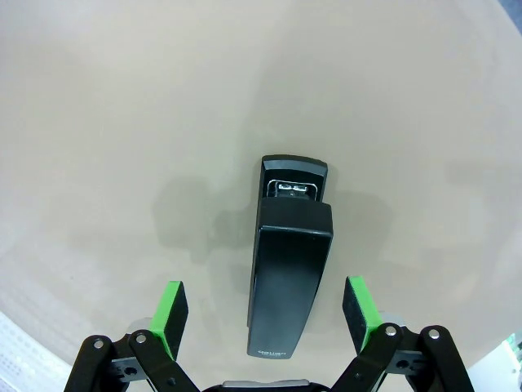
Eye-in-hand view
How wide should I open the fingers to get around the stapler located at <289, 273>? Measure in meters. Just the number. 0.028
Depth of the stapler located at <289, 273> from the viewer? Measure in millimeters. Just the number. 116
